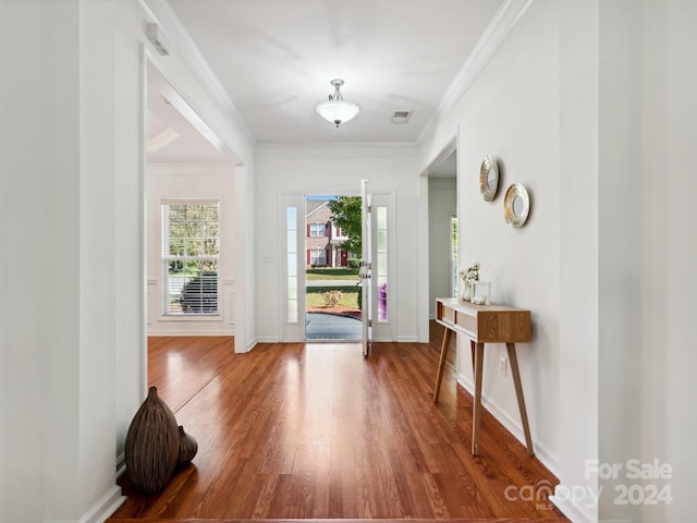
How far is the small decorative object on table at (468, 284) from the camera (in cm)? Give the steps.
Edges: (469, 265), (469, 301)
True size ≈ 27.5 cm
Size in the image = 301 − 265 = 36 px
Focal length ≈ 410 px
Depth = focal length × true size / size in the image = 410 × 27.5 / 36 = 313.2 cm
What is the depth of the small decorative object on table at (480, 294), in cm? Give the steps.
Edges: (480, 281), (480, 305)
True size ≈ 16.6 cm
Size in the image = 305 − 281 = 24 px
Depth = focal length × true size / size in the image = 410 × 16.6 / 24 = 283.6 cm
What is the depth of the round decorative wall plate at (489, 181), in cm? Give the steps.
Edges: (490, 155), (488, 202)
True size ≈ 35.5 cm
Size in the image = √((490 − 488)² + (202 − 155)²) = 47 px
Depth = focal length × true size / size in the image = 410 × 35.5 / 47 = 309.7 cm
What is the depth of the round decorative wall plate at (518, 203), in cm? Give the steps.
Edges: (518, 182), (518, 229)
True size ≈ 30.2 cm
Size in the image = 229 − 182 = 47 px
Depth = focal length × true size / size in the image = 410 × 30.2 / 47 = 263.4 cm
